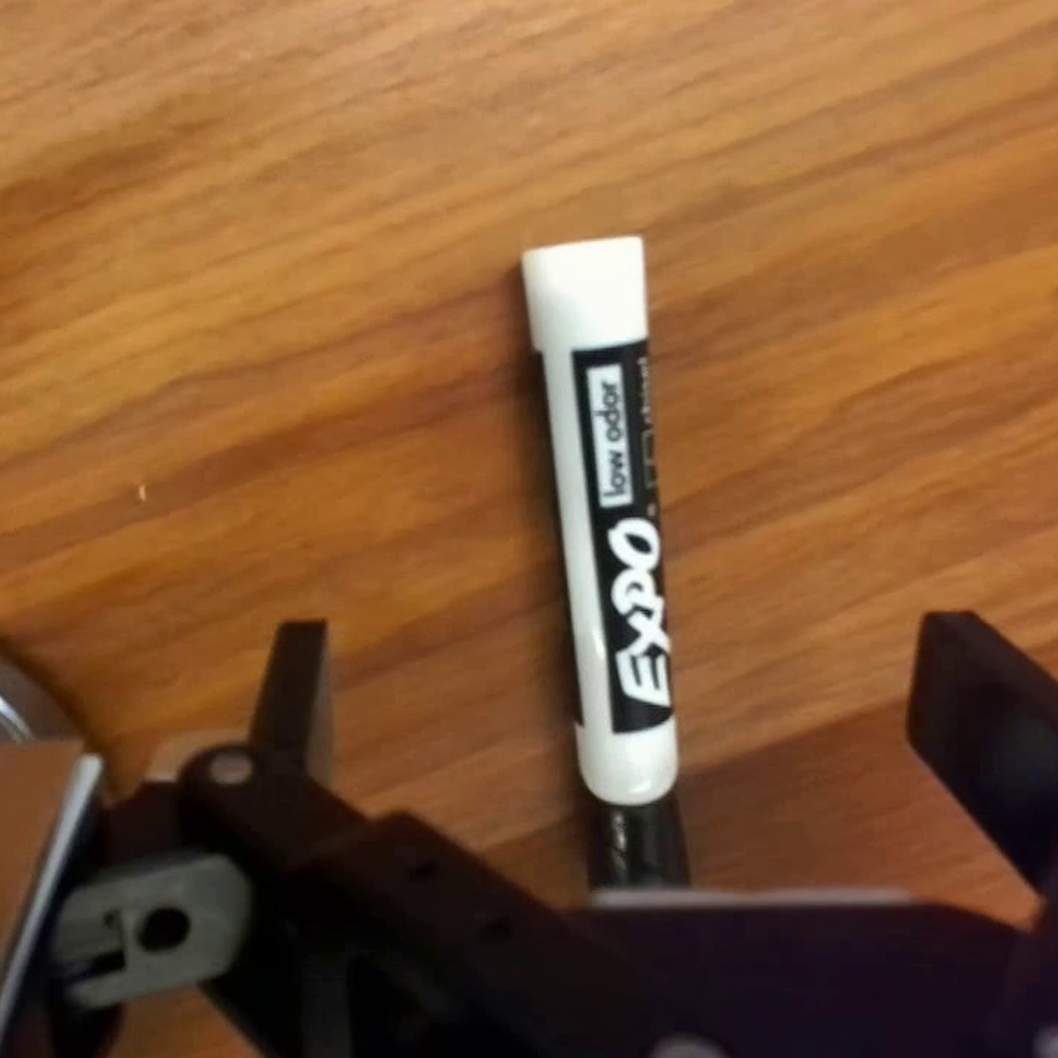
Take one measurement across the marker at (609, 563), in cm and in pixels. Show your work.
Actual size ≈ 1.6 cm
Endpoints: (564, 568), (662, 559)
Apparent size = √((662 − 564)² + (568 − 559)²) = 98 px
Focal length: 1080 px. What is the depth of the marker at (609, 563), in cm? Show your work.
Depth = focal length × actual size / apparent size = 1080 × 1.6 / 98 = 17.6 cm
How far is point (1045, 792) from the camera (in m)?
0.125
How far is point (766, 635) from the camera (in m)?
0.195
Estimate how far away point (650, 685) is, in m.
0.182
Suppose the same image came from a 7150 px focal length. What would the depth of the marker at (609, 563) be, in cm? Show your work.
Depth = focal length × actual size / apparent size = 7150 × 1.6 / 98 = 116.7 cm
